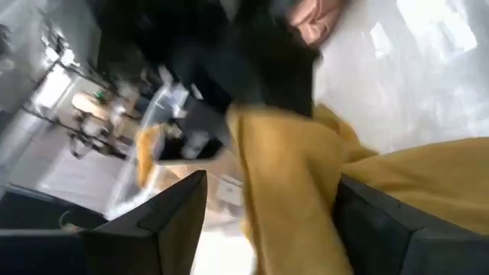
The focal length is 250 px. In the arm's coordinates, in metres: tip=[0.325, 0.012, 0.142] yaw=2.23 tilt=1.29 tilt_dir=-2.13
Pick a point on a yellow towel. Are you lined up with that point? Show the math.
Yellow towel: at (290, 176)
Where the gripper would land, going straight down: (417, 258)
Gap right in the picture ≈ 0.017 m (measured parallel to the ground, though from here the point appears left of the landing spot)
Gap up in the picture ≈ -0.009 m (measured parallel to the ground, though from here the point appears above the landing spot)
Picture right, in the arm's axes = (cos(yaw), sin(yaw)) = (cos(2.23), sin(2.23)) = (-0.612, 0.790)
Picture up, in the arm's axes = (-sin(yaw), cos(yaw)) = (-0.790, -0.612)
Move = gap right · picture right + gap up · picture up = 0.017 · (-0.612, 0.790) + (-0.009) · (-0.790, -0.612) = (-0.003, 0.019) m
Goal = tip + move = (0.325, 0.012) + (-0.003, 0.019) = (0.322, 0.031) m
Length of the move = √((-0.003)² + 0.019²) = 0.019 m
Lined up (within 0.02 m)? 0.019 < 0.02, so yes
